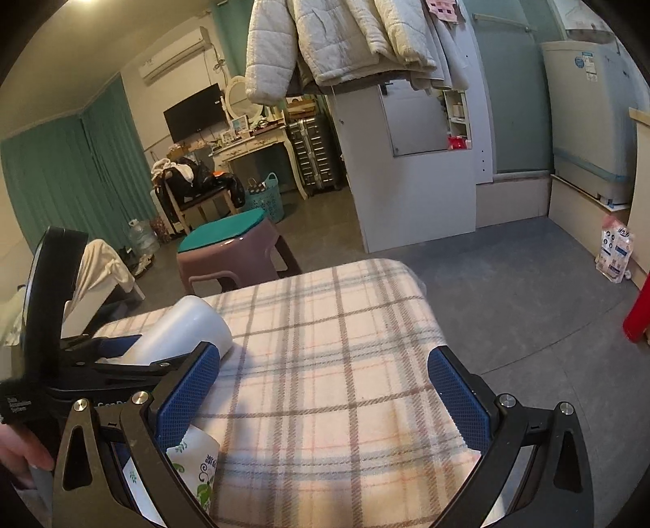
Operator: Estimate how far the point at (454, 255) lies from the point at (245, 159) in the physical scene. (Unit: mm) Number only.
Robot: 2086
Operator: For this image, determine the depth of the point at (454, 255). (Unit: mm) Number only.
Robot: 1060
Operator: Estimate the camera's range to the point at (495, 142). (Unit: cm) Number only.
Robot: 91.6
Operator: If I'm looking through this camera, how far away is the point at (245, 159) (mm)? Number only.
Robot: 2208
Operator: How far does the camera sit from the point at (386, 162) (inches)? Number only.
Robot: 38.5
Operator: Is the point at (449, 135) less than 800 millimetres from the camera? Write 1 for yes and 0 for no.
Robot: 0
